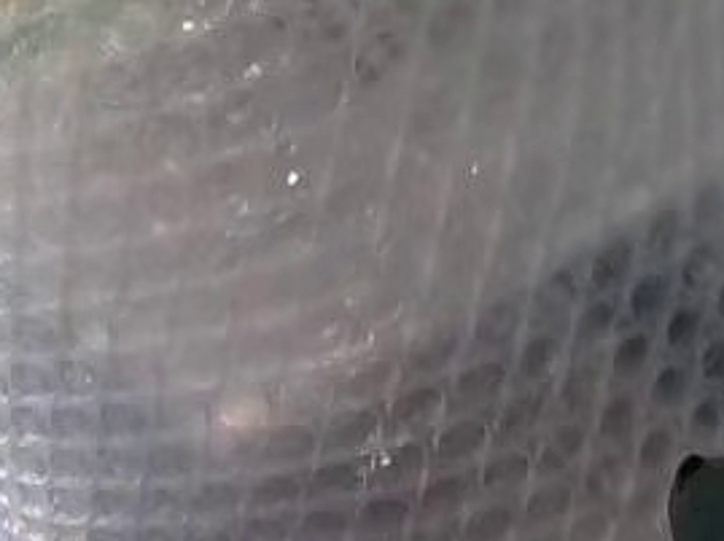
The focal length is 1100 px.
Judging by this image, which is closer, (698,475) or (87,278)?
(698,475)

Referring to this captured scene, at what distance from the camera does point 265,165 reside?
0.139 metres

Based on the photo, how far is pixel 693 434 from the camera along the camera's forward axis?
16.9 cm

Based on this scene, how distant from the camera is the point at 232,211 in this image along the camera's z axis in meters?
0.141

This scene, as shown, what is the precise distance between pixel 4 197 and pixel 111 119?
0.73 inches

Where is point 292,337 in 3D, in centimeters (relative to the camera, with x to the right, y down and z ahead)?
(-1.0, 0.9, 14.7)

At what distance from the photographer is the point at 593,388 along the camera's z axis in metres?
0.161

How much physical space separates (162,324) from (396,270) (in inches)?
1.26

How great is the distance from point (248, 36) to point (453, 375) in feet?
0.177

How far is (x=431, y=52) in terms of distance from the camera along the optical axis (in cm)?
14.0

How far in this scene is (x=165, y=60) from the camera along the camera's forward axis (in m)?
0.132

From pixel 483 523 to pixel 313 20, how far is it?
0.078 metres

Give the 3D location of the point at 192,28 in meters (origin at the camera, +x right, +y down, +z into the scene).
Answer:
(-0.021, -0.029, 0.131)

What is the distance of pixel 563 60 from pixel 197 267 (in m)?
0.055

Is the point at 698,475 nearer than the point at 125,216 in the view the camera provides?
Yes

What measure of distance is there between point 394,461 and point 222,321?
3.3 cm

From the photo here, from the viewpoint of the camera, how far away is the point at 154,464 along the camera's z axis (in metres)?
0.157

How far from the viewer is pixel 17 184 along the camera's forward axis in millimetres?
137

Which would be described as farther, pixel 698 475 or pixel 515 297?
pixel 515 297

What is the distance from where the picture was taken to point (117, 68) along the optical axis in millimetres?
132

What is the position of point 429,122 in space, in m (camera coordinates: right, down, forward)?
(0.008, -0.019, 0.142)
